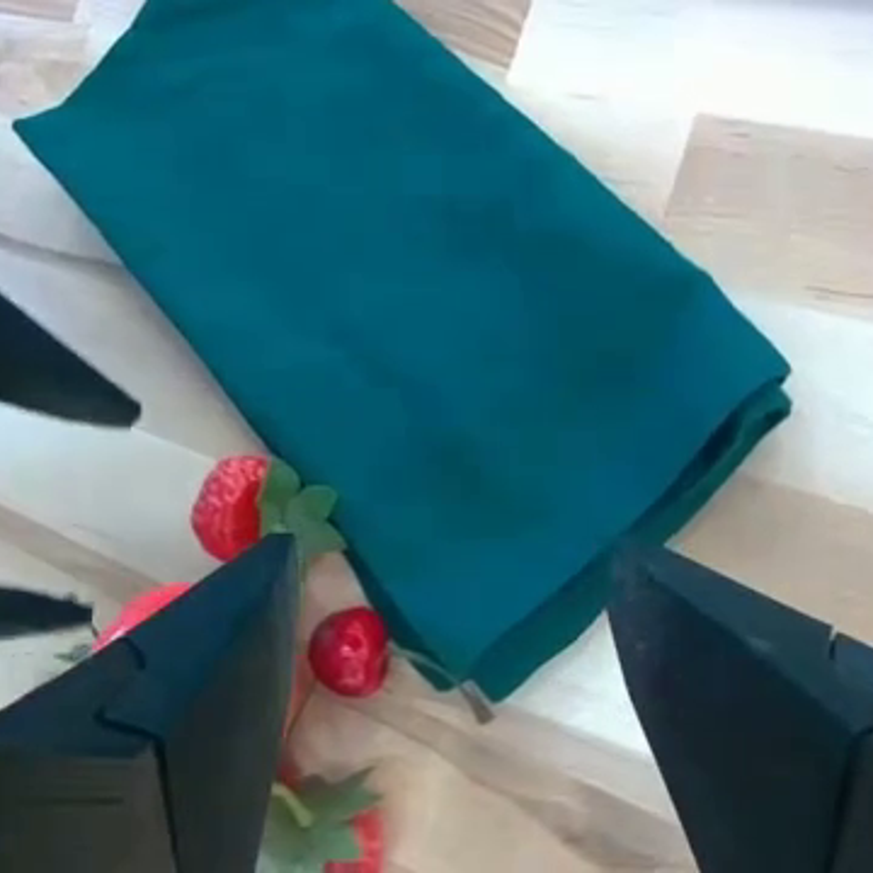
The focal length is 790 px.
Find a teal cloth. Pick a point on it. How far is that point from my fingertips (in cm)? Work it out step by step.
Where the fingertips would meet: pixel (477, 571), depth ≈ 10.9 cm
Teal cloth: pixel (403, 316), depth ≈ 22.2 cm
Forward = object depth − fingertip depth = 22.2 − 10.9 = 11.3 cm
Right of the fingertips ≈ -1.0 cm
Down from the fingertips ≈ -5.2 cm
Total distance = √(forward² + right² + down²) = √(11.3² + (-1.0)² + (-5.2)²) = 12.5 cm
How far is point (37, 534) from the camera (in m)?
0.275
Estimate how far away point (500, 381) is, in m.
0.210
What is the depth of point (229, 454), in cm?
24.9
